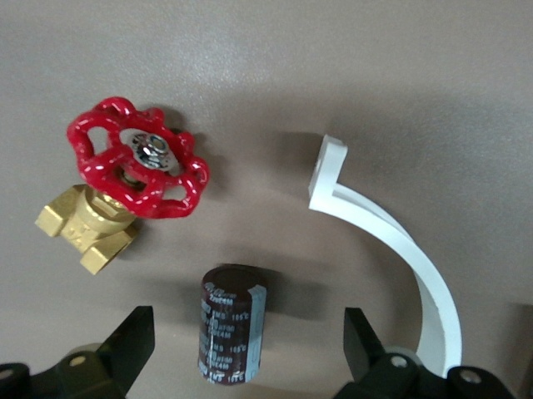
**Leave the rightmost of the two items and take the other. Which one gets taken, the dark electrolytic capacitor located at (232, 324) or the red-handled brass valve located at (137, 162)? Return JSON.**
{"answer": "the red-handled brass valve"}

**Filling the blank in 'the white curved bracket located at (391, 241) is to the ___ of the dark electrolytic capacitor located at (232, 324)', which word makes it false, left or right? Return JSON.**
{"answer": "left"}

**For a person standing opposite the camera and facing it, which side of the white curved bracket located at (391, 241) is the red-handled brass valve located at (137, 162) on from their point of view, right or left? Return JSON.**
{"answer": "right"}

